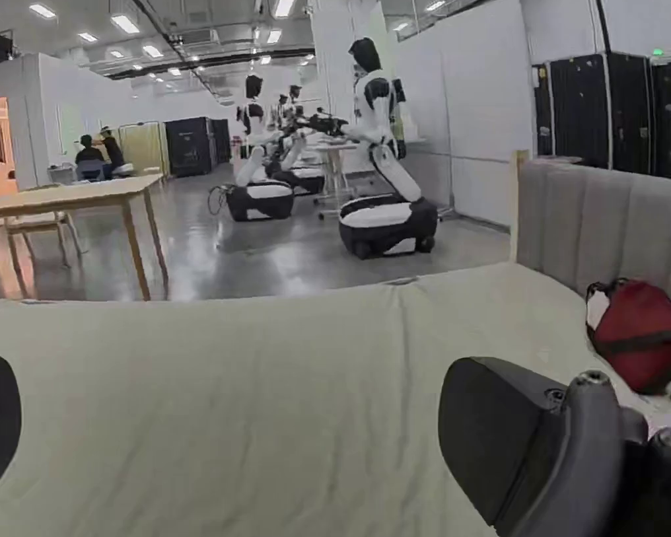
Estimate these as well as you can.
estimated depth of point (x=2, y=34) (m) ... 3.9
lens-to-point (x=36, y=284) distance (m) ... 2.3
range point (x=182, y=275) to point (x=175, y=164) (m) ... 5.9
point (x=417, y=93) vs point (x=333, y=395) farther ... point (x=417, y=93)
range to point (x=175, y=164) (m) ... 7.4
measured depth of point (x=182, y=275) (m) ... 2.6
